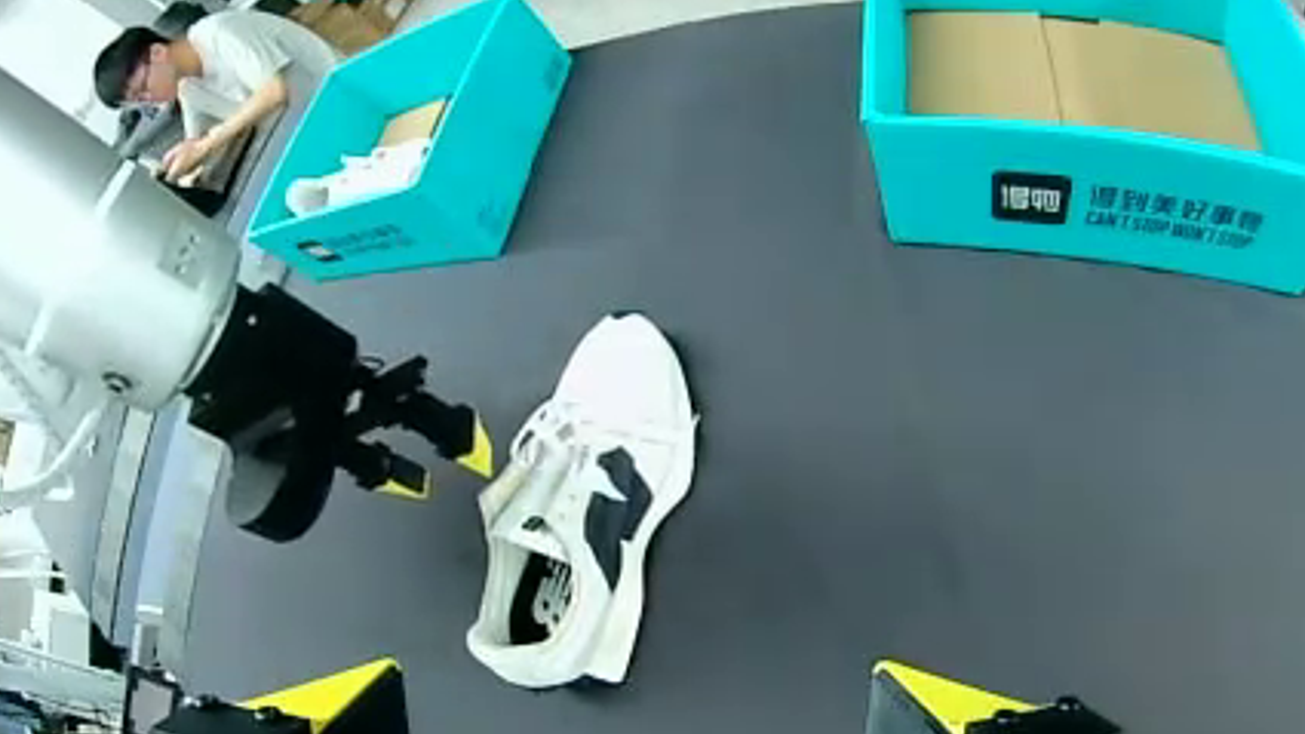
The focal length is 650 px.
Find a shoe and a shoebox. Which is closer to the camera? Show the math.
Shoe: at (581, 495), depth ≈ 42.4 cm
Shoebox: at (486, 59), depth ≈ 58.5 cm
Depths: 42.4 < 58.5
Answer: shoe
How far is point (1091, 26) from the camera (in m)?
0.415
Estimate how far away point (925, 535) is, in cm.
39.9
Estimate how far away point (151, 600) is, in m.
1.003
